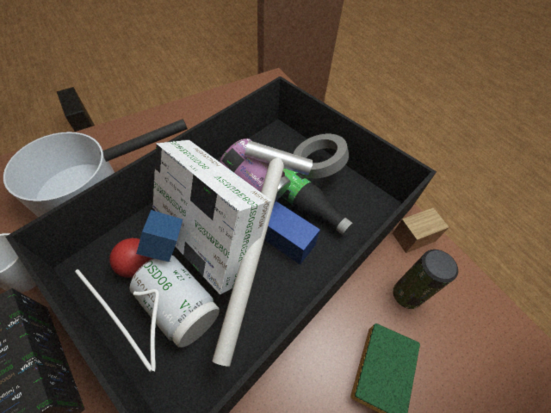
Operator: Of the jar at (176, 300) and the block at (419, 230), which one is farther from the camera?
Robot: The block.
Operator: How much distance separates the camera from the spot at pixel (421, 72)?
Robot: Approximately 2264 mm.
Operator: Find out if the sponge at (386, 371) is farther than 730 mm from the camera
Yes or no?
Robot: No
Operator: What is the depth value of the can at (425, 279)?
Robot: 474 mm from the camera.
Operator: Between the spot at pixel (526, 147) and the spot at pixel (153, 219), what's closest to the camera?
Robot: The closer one is the spot at pixel (153, 219).
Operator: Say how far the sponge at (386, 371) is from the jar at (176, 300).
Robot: About 328 mm, straight-line.
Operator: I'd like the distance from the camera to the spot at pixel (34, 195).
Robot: That's 657 mm.
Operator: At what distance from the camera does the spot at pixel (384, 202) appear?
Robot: The depth is 693 mm.
